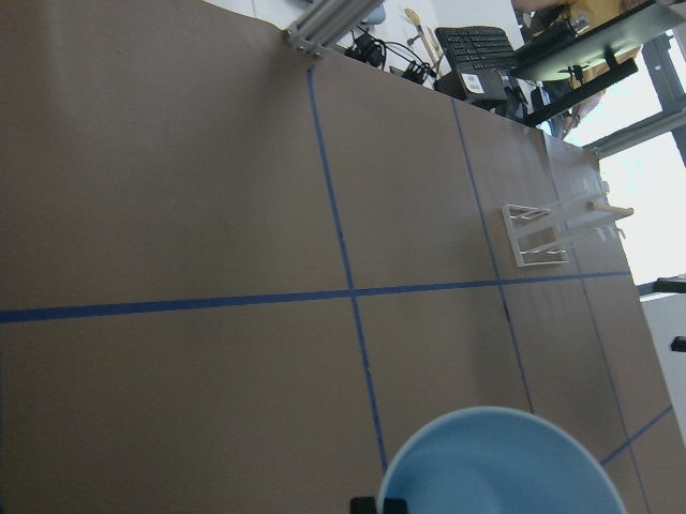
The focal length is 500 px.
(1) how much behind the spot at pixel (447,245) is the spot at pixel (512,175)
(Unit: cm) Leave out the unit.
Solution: 26.4
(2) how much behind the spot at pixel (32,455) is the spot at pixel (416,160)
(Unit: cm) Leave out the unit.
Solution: 49.1
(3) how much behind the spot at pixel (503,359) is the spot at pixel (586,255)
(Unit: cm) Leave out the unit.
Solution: 41.2
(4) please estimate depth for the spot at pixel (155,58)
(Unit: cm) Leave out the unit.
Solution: 56.6
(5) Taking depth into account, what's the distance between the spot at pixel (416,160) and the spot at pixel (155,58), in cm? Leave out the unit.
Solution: 46.1
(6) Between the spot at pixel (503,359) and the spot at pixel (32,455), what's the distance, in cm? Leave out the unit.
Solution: 71.7
